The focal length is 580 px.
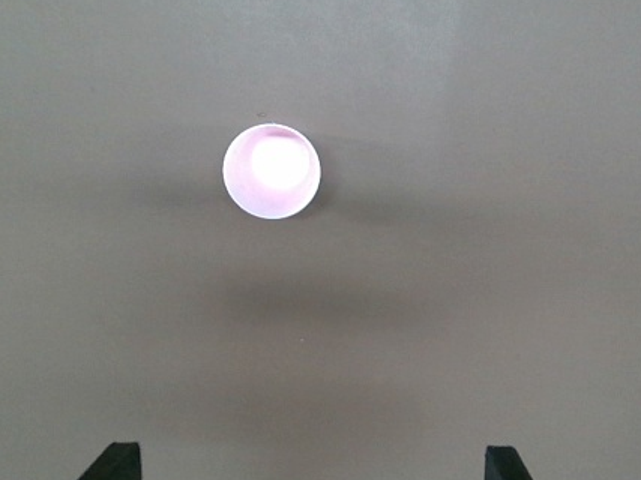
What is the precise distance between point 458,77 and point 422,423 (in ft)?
1.167

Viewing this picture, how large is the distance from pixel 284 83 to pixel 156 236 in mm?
189

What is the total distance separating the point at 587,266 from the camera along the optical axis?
563 millimetres

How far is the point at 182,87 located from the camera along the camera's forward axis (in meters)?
0.527

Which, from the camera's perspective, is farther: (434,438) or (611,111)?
(434,438)

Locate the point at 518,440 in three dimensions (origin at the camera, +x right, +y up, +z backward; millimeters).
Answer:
(214, -217, -616)

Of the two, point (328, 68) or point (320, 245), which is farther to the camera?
point (320, 245)

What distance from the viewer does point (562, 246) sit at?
55.8 cm

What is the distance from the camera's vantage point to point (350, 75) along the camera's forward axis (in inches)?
20.49

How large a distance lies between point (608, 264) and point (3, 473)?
0.669m

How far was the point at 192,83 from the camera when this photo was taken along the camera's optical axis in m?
0.525

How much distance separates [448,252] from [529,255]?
8.1 centimetres

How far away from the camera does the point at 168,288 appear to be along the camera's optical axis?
1.895 ft

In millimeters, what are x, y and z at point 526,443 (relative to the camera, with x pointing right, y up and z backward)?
(223, -221, -617)

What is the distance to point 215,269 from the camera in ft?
1.875

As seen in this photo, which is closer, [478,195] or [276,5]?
[276,5]

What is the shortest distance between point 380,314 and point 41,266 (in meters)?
0.333

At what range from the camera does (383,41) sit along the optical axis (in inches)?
20.14

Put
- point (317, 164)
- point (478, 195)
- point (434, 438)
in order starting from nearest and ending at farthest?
point (317, 164)
point (478, 195)
point (434, 438)

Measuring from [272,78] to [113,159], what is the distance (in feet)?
0.541

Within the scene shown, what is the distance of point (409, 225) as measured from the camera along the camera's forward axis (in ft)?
1.824

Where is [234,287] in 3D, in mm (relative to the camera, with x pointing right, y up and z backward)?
(-83, -46, -576)

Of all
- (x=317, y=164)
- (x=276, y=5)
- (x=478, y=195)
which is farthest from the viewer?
(x=478, y=195)
